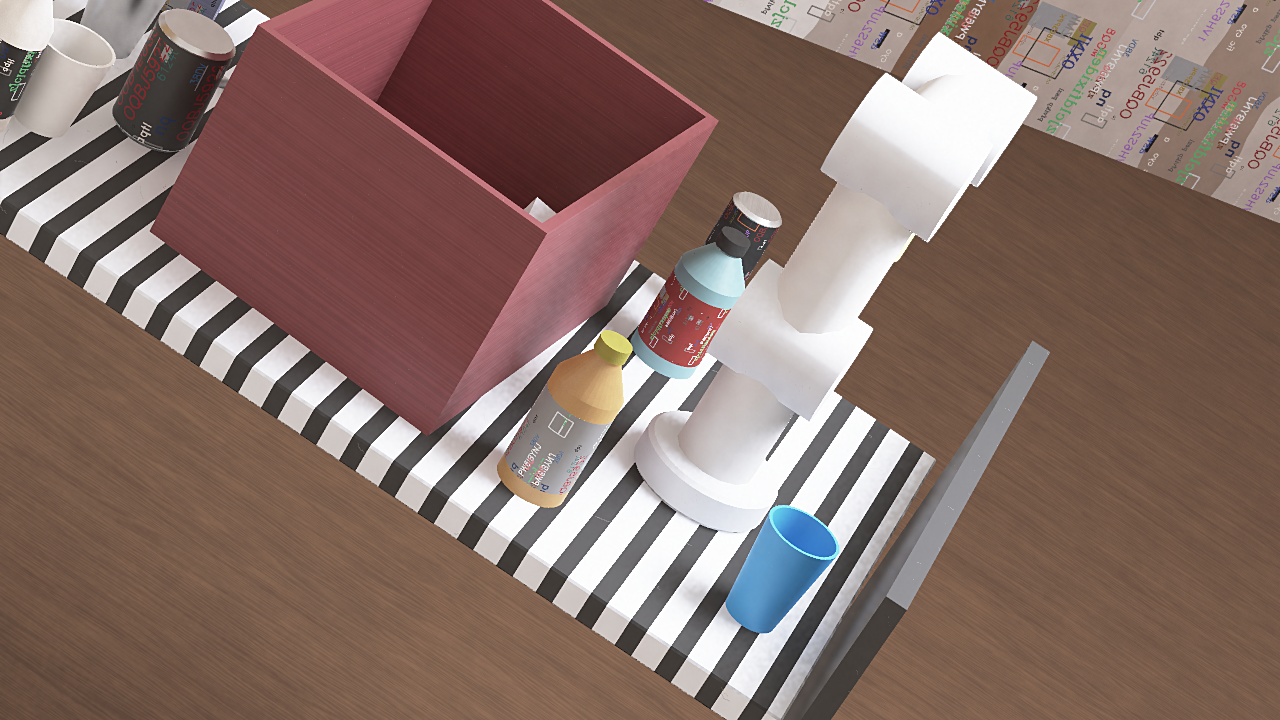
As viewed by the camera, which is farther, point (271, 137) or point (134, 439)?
point (134, 439)

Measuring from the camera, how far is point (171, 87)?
3048mm

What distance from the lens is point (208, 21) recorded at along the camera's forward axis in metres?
3.084

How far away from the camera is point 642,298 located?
332.5 cm

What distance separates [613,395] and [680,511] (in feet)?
0.609

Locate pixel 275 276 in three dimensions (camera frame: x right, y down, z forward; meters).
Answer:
(-0.308, -0.071, 2.934)

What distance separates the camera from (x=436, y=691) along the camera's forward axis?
411.8cm

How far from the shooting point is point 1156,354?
599.5 centimetres

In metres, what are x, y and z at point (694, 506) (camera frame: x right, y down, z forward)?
(0.047, 0.127, 3.020)

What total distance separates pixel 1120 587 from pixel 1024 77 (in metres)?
1.547

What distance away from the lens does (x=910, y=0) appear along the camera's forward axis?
634.8 centimetres

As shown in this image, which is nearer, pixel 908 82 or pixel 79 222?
pixel 79 222

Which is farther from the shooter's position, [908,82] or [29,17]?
[908,82]

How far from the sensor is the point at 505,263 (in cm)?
284.9

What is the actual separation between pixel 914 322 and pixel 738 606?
271.9 centimetres

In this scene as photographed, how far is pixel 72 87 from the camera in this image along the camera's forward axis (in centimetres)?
297.7

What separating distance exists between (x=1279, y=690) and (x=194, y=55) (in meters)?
2.670
